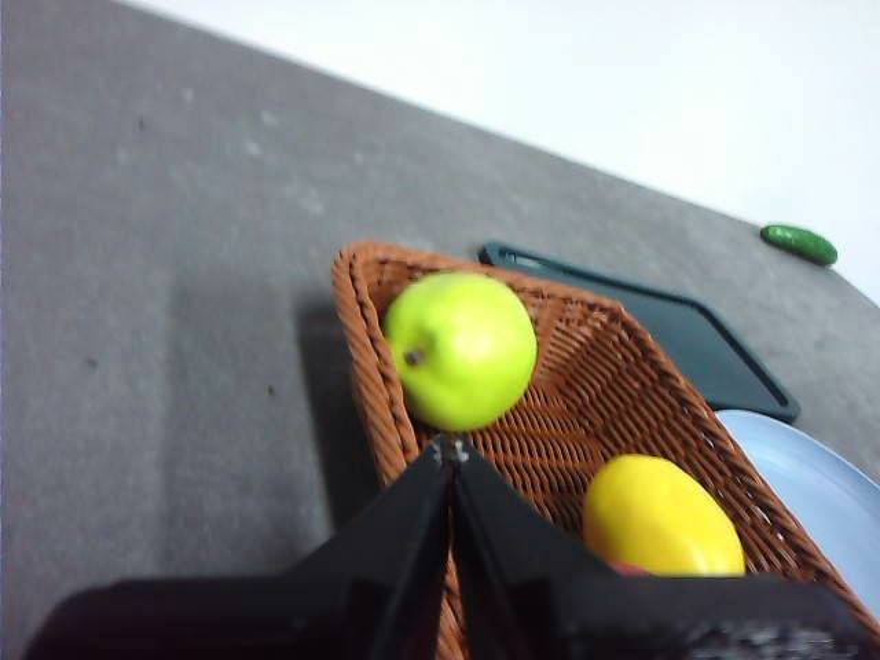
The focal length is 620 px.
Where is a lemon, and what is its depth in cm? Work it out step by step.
Location: (660, 517)
Endpoints: (582, 514), (726, 514)
Apparent size = 726 - 582 = 144 px
Actual size ≈ 5.7 cm
Depth = focal length · actual size / apparent size = 620 · 5.7 / 144 = 24.5 cm
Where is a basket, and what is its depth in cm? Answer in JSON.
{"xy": [578, 399], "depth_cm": 37.7}
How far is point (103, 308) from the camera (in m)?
0.29
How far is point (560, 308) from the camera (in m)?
0.37
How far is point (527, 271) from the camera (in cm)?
52.2
